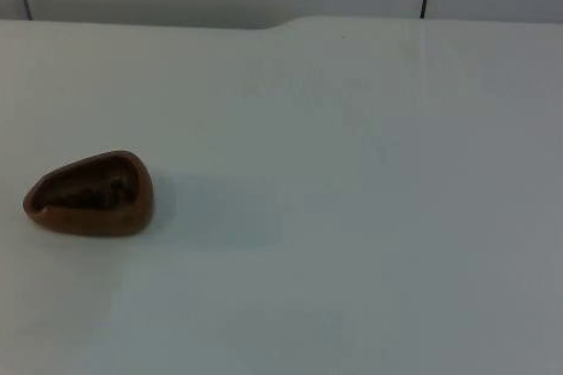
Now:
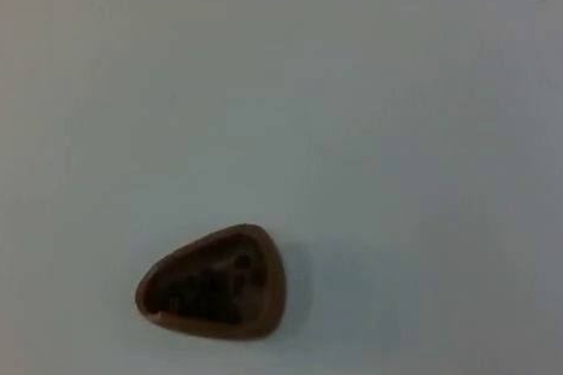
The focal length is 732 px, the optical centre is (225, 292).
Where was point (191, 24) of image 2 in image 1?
[80, 48]
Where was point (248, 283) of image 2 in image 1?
[122, 198]
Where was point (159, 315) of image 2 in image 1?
[45, 210]
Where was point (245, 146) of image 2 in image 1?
[122, 119]
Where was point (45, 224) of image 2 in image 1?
out of view
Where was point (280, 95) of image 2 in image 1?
[151, 90]
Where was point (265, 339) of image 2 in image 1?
[134, 236]
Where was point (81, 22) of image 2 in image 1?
out of view
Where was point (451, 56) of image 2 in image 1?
[282, 71]
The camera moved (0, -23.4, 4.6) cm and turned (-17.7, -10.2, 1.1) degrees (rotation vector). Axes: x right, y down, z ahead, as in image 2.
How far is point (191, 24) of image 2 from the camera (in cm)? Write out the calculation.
In image 1: (80, 48)
Lens distortion: small
Without the rotation = (80, 48) rotated by (17.7, 10.2, -1.1) degrees = (192, -231)
Shift in y = -231 - 24 = -255 px
Pixels from centre = -231 - 292 = -523 px
Depth = (focal length · move down - pixels from centre · move ahead) / shift = (732 · (-23.4) - (-523) · 4.6) / (-255) = (-17128.8 - (-2405.8)) / (-255) = -14723 / (-255) = 57.7 cm
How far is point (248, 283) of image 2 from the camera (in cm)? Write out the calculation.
In image 1: (122, 198)
Lens distortion: small
Without the rotation = (122, 198) rotated by (17.7, 10.2, -1.1) degrees = (246, -47)
Shift in y = -47 - 283 = -330 px
Pixels from centre = -47 - 292 = -339 px
Depth = (focal length · move down - pixels from centre · move ahead) / shift = (732 · (-23.4) - (-339) · 4.6) / (-330) = (-17128.8 - (-1559.4)) / (-330) = -15569.4 / (-330) = 47.2 cm
